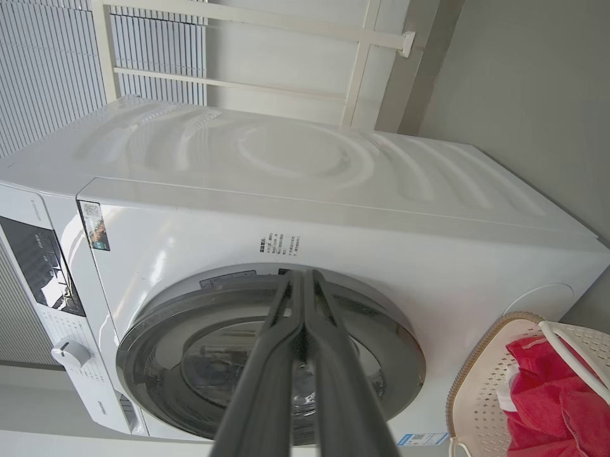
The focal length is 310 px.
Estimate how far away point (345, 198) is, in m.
0.417
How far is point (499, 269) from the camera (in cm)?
40.8
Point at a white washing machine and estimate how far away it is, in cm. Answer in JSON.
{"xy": [174, 200], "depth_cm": 37.0}
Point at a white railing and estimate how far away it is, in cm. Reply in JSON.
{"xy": [363, 33], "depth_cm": 99.6}
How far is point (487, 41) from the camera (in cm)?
75.5
